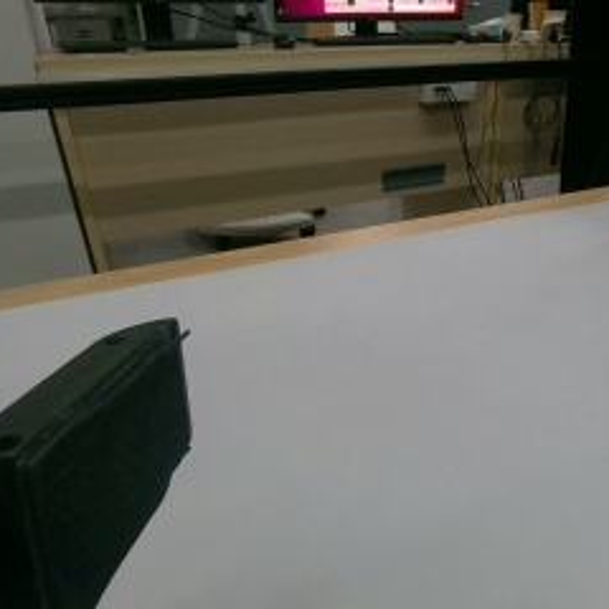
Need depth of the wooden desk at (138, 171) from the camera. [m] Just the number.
1.332
